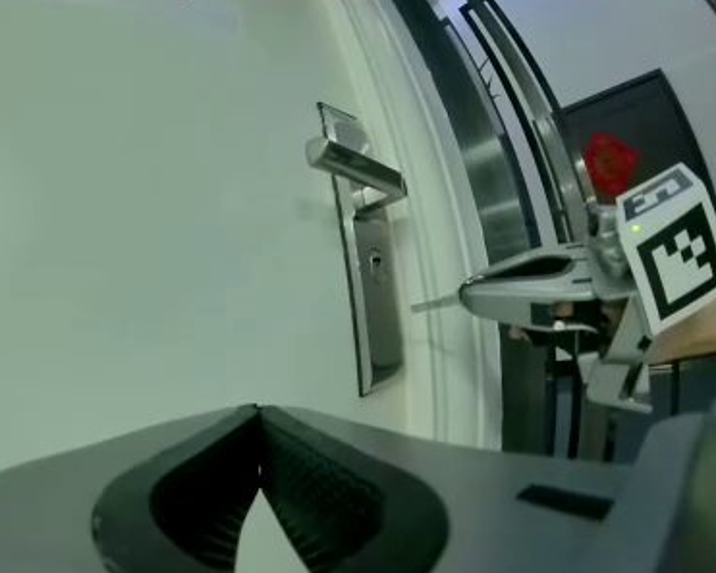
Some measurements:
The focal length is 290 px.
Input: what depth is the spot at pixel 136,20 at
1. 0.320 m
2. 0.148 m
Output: 2
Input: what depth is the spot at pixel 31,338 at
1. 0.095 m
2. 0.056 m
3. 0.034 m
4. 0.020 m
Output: 1
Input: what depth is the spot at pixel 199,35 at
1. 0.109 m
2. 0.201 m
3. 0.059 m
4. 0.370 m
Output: 2
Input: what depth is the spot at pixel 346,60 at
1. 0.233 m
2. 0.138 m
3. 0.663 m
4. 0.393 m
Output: 4
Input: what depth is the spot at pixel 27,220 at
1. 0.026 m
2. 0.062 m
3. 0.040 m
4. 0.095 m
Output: 4
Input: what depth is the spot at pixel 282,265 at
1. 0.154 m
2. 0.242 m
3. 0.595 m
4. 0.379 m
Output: 2
